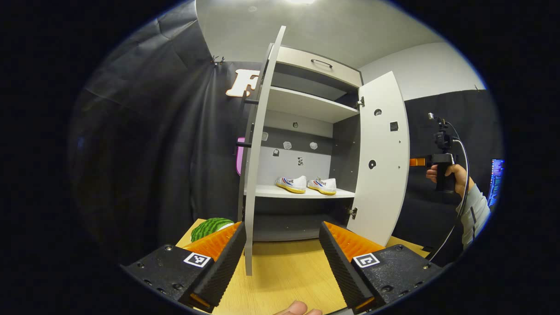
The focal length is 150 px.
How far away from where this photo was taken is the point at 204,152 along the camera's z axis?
0.880 meters

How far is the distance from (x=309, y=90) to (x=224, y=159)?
0.713 m

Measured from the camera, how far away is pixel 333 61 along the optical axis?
59.8 cm

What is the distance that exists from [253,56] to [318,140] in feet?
3.522

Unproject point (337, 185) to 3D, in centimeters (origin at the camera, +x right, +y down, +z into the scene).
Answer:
(30.3, 17.0, 72.5)

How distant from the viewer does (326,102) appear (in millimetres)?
600

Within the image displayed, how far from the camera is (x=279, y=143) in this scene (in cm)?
76.8

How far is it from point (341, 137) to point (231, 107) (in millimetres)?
745

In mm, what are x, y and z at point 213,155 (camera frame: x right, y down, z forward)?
(-432, -16, 894)

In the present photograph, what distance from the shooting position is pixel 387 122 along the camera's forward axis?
1.409 feet

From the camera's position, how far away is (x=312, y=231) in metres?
0.542

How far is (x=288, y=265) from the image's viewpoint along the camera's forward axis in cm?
41.3

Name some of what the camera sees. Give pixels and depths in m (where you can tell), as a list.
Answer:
- lit screen (495, 181)
- shoe cabinet (311, 112): 0.731 m
- wooden table (283, 272)

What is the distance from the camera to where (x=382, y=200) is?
0.408 m

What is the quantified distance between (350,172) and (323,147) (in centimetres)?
24.9

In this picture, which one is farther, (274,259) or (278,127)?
(278,127)

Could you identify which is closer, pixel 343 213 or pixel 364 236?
pixel 364 236

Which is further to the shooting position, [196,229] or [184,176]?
[184,176]
